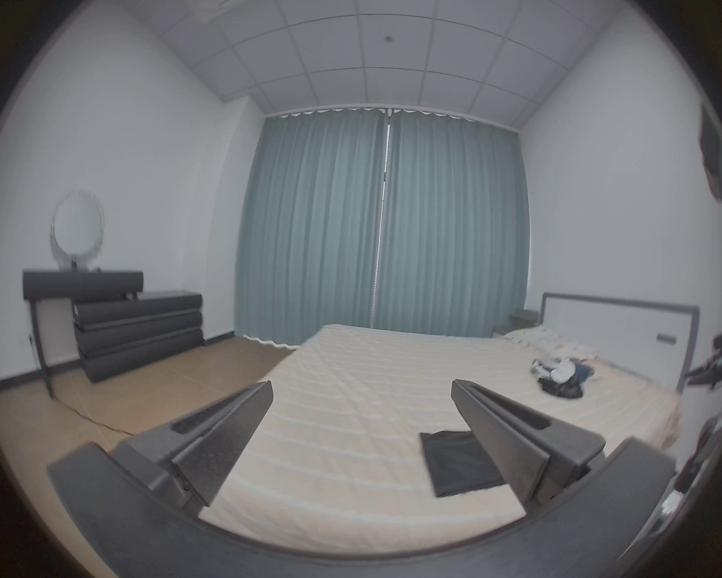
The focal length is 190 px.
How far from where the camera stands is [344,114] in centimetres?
185.4

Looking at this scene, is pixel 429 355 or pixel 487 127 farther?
pixel 487 127

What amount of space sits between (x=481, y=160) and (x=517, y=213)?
2.358 feet

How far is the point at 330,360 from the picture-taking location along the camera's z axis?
2.963 ft

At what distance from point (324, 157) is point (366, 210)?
82.6 cm

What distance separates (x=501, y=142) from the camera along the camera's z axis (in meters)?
1.673

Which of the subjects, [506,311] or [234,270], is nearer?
[506,311]

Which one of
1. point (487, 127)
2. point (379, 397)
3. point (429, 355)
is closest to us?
point (379, 397)

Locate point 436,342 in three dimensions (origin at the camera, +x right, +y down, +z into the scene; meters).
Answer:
(0.550, 0.388, 1.337)

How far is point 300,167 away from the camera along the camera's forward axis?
6.345 ft

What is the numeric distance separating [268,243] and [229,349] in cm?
119.4

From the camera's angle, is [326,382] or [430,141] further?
[430,141]

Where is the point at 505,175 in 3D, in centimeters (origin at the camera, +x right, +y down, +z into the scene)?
(165.6, -129.6, 170.1)

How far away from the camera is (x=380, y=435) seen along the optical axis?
43.7 cm

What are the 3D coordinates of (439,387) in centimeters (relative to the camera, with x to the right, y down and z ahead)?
(32.4, 40.1, 71.2)

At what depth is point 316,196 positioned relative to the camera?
76.07 inches

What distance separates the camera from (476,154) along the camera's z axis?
1.727m

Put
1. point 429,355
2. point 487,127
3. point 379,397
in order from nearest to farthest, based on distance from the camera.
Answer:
point 379,397
point 429,355
point 487,127

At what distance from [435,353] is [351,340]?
0.538 metres

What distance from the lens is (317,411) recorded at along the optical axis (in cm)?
51.3

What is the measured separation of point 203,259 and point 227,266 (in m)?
0.330

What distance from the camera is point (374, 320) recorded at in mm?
1939

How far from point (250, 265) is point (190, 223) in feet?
2.610
